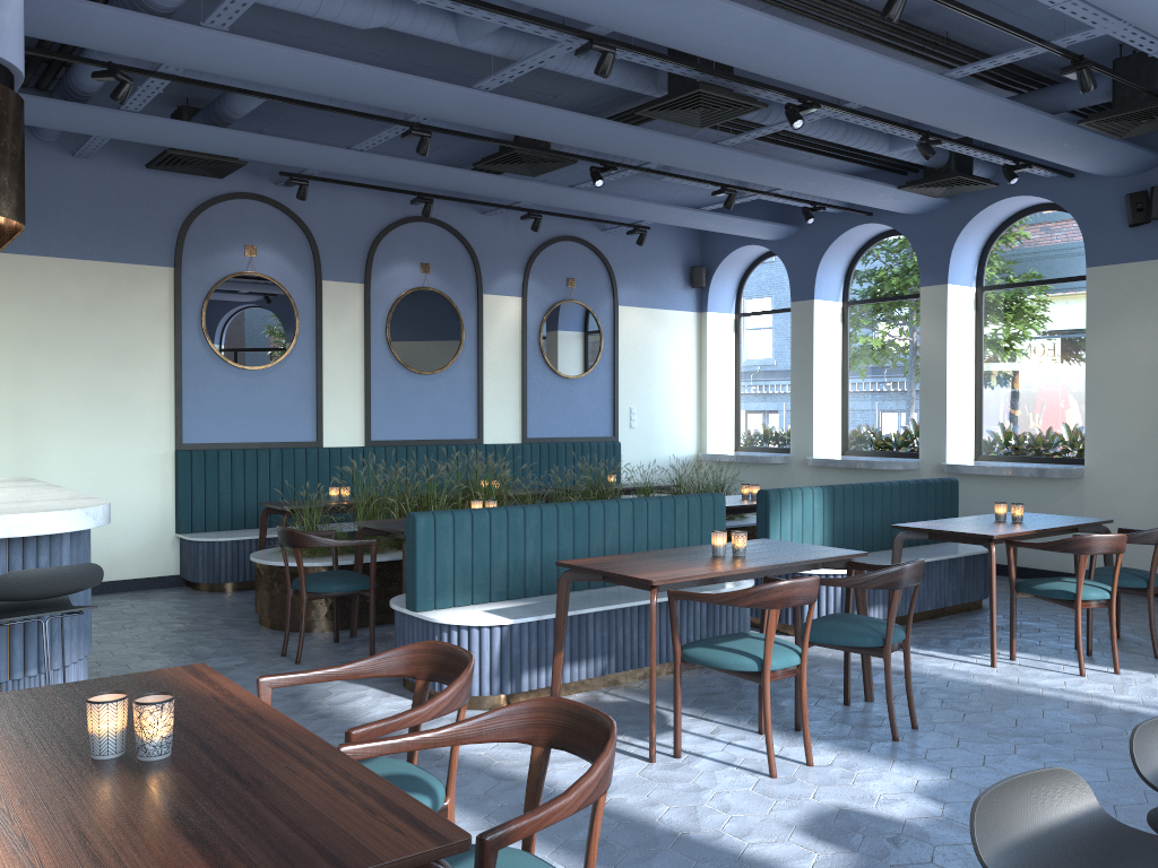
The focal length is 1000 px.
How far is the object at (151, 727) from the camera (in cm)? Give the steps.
Opposite edges: (153, 693), (153, 761)
Real span: about 13.6 cm
Span in pixels = 761 - 693 = 68 px
Depth = focal length * real span / span in pixels = 1000 * 13.6 / 68 = 200.0 cm
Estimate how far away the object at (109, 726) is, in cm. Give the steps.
Opposite edges: (107, 693), (107, 759)
Real span: about 13.5 cm
Span in pixels = 759 - 693 = 66 px
Depth = focal length * real span / span in pixels = 1000 * 13.5 / 66 = 204.5 cm
